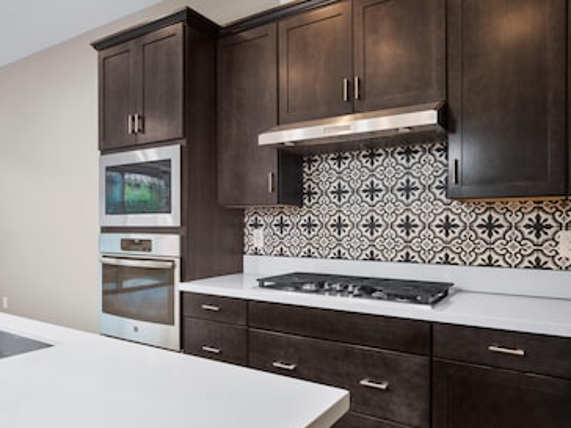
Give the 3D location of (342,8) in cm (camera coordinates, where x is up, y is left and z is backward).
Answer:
(104, -28, -250)

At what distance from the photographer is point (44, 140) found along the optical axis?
14.4 feet

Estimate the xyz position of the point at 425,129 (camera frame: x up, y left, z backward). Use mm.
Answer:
(378, -629, -2214)

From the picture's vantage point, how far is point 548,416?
1714 mm

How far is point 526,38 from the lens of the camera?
206cm

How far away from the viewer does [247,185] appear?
2.79 meters

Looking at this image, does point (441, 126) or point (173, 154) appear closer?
point (441, 126)

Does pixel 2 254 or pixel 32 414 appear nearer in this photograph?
pixel 32 414

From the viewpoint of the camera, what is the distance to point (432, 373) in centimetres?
192

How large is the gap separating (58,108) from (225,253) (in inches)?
98.1

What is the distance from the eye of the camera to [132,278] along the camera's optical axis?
2.84m

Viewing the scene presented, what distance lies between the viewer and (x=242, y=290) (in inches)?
94.3

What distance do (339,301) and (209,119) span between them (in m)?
1.44

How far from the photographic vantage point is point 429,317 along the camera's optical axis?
1.91m

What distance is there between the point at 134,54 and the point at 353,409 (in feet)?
8.06

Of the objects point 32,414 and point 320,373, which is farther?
point 320,373

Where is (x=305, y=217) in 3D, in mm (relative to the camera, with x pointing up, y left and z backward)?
(-27, -114, -2961)

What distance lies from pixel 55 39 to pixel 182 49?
227cm

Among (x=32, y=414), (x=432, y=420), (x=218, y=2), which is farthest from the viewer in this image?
(x=218, y=2)

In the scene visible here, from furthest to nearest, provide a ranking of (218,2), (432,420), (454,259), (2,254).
1. (2,254)
2. (218,2)
3. (454,259)
4. (432,420)

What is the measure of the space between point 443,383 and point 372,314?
1.27 ft

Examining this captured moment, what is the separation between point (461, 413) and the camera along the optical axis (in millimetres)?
1860

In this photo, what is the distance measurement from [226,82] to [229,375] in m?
2.22
